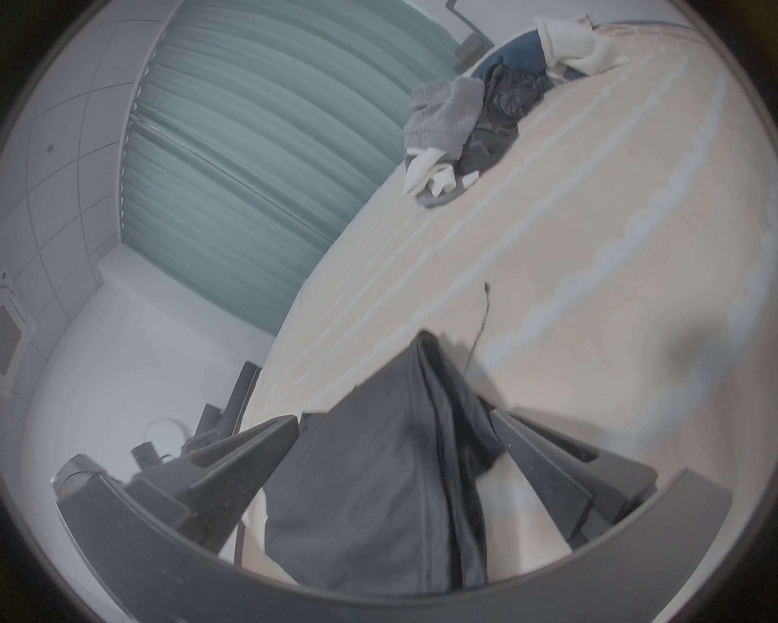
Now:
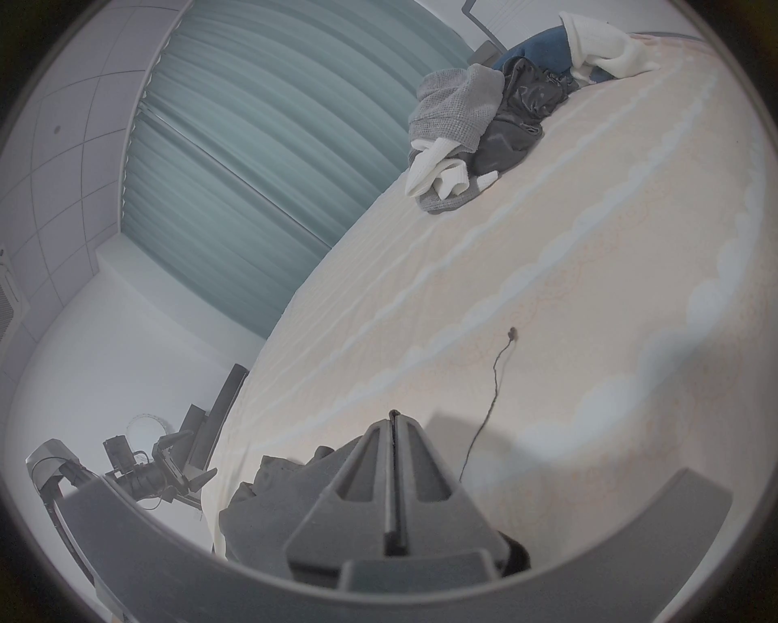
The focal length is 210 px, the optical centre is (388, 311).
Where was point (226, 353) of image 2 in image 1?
[236, 351]
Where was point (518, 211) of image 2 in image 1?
[491, 205]
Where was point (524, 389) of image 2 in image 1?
[490, 317]
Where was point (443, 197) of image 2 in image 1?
[435, 195]
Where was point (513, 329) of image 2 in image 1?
[486, 284]
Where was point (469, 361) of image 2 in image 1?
[457, 308]
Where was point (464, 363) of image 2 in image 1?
[454, 310]
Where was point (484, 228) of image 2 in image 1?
[467, 219]
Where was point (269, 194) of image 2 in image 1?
[269, 193]
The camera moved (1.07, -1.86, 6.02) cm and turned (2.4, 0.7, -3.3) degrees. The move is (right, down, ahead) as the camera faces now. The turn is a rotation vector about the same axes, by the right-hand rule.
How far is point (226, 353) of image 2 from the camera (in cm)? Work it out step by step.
In image 1: (236, 351)
Lens distortion: too large to triangulate
Depth ≈ 198.1 cm
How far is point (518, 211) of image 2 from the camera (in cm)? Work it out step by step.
In image 1: (491, 205)
Lens distortion: too large to triangulate
Depth ≈ 13.8 cm
